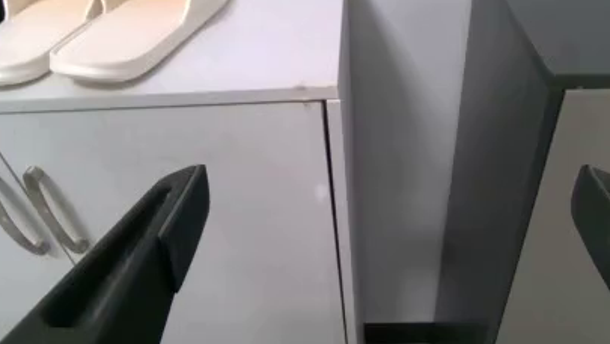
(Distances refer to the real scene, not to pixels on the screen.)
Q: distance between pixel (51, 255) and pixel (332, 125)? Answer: They're about 37.9 centimetres apart.
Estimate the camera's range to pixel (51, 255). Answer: Approximately 60.3 centimetres.
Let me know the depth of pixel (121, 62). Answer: 42.2 centimetres or so.
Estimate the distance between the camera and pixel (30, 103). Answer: Around 44.4 centimetres.
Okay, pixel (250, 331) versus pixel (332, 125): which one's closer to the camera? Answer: Pixel (332, 125) sits closer.
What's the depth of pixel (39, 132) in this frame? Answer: It's 46.9 centimetres away.
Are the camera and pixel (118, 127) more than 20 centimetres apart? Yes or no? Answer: Yes.
